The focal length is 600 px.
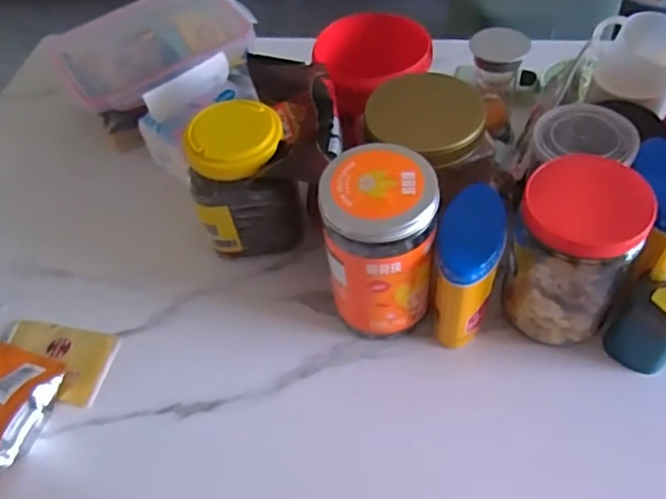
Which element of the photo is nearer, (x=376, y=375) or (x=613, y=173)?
(x=613, y=173)

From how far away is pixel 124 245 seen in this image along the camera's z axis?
700 mm

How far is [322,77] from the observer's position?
0.619 m

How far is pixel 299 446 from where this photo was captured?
573 millimetres

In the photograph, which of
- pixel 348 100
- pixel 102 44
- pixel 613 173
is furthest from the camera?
pixel 102 44

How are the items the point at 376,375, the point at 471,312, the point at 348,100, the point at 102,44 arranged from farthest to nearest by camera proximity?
the point at 102,44
the point at 348,100
the point at 376,375
the point at 471,312

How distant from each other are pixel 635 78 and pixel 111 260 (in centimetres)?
60.6

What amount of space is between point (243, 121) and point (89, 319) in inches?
10.61

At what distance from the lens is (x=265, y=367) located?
59.6 cm

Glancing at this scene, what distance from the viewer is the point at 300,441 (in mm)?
574

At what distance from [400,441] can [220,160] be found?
32.4 centimetres

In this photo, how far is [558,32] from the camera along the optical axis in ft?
3.821

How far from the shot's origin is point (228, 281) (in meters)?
0.653

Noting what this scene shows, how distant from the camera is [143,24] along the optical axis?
2.701ft

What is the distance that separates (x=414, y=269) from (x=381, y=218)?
0.215ft

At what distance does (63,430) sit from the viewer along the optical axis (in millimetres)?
556

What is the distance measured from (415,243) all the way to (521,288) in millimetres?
131

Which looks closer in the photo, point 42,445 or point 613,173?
point 613,173

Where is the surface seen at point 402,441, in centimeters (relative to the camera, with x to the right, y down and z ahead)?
(6.8, 18.9, 59.4)

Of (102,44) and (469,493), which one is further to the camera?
(102,44)

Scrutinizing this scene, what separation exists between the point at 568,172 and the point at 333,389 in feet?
0.954

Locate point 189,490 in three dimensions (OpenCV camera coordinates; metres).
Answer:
(-0.131, 0.221, 0.549)

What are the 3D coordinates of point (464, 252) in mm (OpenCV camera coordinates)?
(107, 2, 490)
